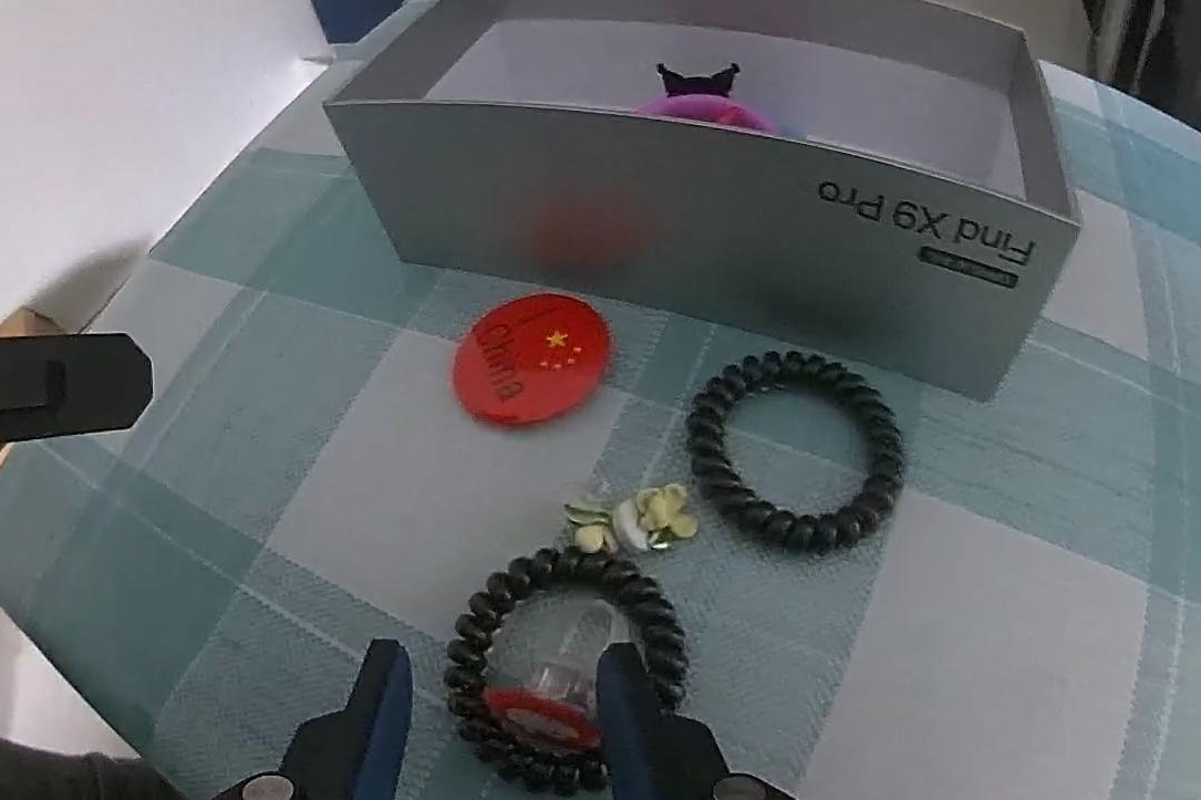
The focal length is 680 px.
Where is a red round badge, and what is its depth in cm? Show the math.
Position in the image: (536, 371)
Opposite edges: (450, 381), (611, 339)
Apparent span = √((611 - 450)² + (381 - 339)²) = 166 px
True span ≈ 4.3 cm
Depth = focal length · true span / apparent span = 680 · 4.3 / 166 = 17.6 cm
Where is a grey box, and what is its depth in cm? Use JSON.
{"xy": [711, 238], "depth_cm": 14.6}
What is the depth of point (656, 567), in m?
0.147
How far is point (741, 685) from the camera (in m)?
0.130
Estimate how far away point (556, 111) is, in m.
0.131
